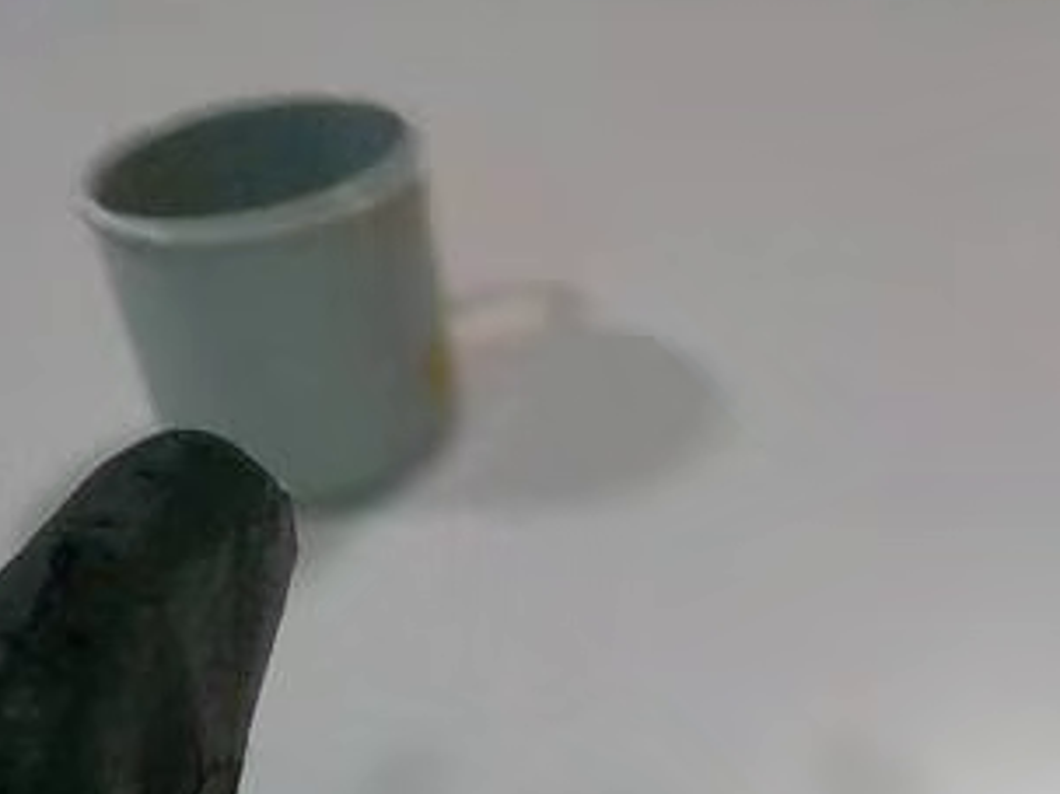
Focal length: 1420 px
narrower than 100 millimeters, the cup located at [274, 288]? (Y/N)
Y
What would a ruler say the cup located at [274, 288] is, lengthwise? In millimeters, please.
About 108 millimeters
How far is the cup located at [274, 288] from me, looking through this camera? In millimeters, please.
About 319 millimeters
